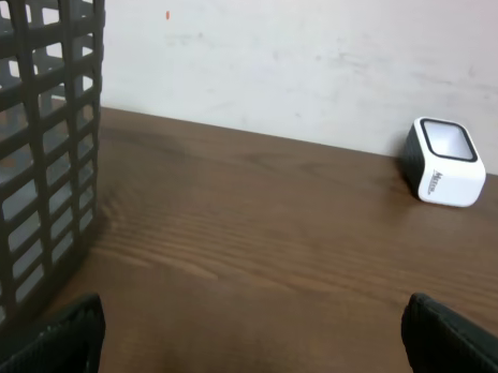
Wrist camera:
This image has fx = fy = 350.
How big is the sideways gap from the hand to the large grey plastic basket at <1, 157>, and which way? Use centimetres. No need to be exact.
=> left 12
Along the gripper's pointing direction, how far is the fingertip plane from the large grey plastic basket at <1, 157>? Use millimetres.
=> 83
